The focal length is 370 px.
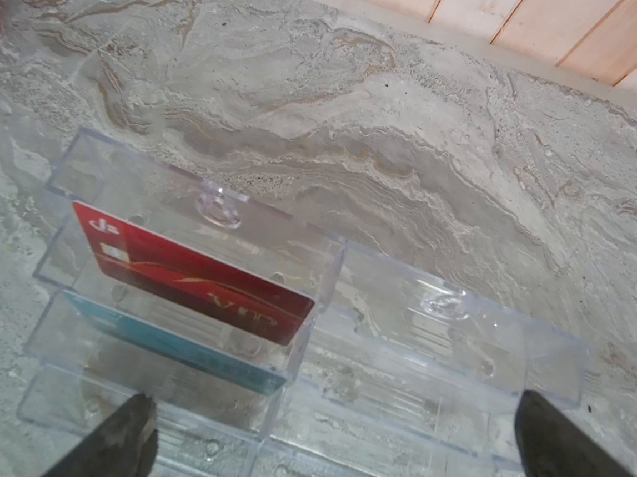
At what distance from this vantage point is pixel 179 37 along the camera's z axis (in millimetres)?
260

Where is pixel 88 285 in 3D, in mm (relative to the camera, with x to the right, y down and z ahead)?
(-123, 23, 211)

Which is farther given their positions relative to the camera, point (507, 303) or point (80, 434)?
point (507, 303)

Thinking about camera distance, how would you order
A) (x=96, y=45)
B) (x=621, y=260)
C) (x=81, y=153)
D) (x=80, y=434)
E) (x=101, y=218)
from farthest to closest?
(x=621, y=260) → (x=96, y=45) → (x=81, y=153) → (x=80, y=434) → (x=101, y=218)

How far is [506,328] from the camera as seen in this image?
24.6 cm

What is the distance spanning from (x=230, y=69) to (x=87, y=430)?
21.5cm

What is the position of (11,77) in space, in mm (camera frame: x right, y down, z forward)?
(-189, -94, 233)

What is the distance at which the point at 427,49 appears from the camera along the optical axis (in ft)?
0.98

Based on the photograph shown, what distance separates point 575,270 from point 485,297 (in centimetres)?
7.9

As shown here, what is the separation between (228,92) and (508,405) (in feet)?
0.86

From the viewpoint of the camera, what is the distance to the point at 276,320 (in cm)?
16.0

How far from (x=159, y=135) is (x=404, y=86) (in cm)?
18.2

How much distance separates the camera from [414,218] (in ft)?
0.83

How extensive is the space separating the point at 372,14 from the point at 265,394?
0.918ft

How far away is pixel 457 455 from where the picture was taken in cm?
22.1

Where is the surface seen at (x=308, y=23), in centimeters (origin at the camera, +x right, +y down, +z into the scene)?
(-0.8, -16.0, 28.3)

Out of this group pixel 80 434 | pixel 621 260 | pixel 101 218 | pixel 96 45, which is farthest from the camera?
pixel 621 260

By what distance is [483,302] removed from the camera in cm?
24.8

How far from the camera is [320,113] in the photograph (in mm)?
264

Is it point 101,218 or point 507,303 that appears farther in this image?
point 507,303

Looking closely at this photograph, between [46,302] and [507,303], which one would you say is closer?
[46,302]

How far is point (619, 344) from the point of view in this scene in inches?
10.13

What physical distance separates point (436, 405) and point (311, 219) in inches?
5.05
